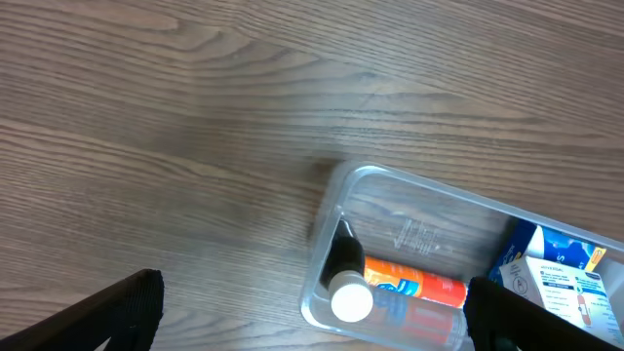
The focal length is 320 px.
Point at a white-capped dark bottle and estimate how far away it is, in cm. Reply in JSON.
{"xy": [348, 292], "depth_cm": 21.9}
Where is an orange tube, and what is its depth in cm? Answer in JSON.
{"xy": [414, 283], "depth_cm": 31.7}
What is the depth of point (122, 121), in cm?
29.3
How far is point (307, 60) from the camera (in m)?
0.297
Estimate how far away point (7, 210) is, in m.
0.299
